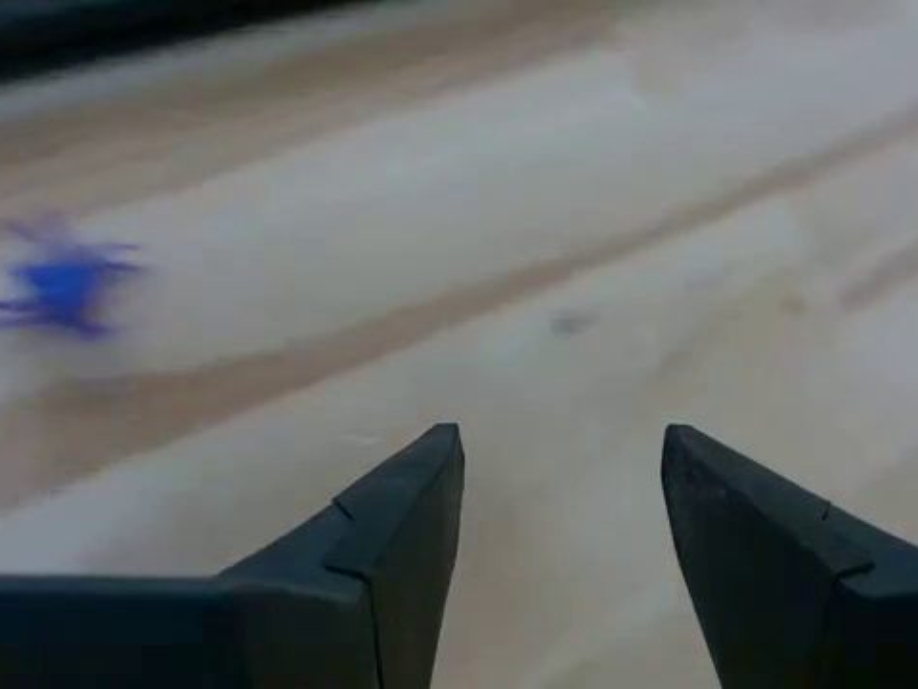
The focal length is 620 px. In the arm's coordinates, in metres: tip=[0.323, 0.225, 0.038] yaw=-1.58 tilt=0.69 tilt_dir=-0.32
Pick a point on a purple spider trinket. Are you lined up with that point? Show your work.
Purple spider trinket: at (62, 288)
Going straight down, the gripper lands at: (505, 482)
Gap right in the image ≈ -0.105 m
Gap up in the image ≈ 0.041 m
Image right, in the arm's axes = (cos(yaw), sin(yaw)) = (cos(-1.58), sin(-1.58)) = (-0.009, -1.000)
Image up, in the arm's axes = (-sin(yaw), cos(yaw)) = (1.000, -0.009)
Move = gap right × image right + gap up × image up = -0.105 × (-0.009, -1.000) + 0.041 × (1.000, -0.009) = (0.042, 0.105) m
Target = tip + move = (0.323, 0.225) + (0.042, 0.105) = (0.365, 0.330) m
Length of the move = √(0.042² + 0.105²) = 0.113 m
Lined up (within 0.02 m)? 0.113 ≥ 0.02, so no
